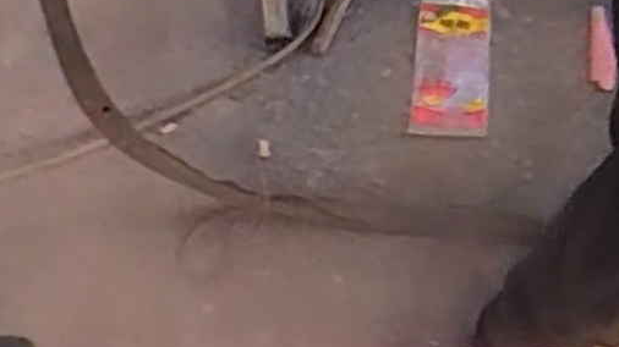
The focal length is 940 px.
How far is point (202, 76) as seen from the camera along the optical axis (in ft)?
5.369

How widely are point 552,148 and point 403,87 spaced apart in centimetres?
28.5

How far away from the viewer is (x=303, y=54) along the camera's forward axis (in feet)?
5.269

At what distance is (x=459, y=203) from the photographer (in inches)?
56.46

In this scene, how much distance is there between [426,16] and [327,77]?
23.1cm

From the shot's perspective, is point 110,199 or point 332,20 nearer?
point 110,199

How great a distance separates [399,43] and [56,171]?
625mm

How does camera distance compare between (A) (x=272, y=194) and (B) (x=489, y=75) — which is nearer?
(A) (x=272, y=194)

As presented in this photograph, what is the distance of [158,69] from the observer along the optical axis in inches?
64.96

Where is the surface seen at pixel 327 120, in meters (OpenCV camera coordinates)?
(0.029, -0.088, 1.550)

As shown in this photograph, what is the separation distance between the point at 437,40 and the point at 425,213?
0.377m

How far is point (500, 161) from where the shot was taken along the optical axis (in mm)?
1471

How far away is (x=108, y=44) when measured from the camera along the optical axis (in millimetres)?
1666

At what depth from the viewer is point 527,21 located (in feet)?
5.566

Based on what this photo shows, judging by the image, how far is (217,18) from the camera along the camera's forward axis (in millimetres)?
1702

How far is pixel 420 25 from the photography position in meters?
1.684

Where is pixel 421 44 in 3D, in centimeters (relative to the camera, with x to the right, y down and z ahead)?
(19.9, -23.0, 165.3)

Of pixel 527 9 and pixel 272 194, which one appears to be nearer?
pixel 272 194

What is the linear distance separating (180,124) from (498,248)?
1.802ft

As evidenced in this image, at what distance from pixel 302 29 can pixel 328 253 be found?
1.454 ft

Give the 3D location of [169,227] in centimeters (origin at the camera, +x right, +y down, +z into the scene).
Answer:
(-21.3, 8.3, 146.6)
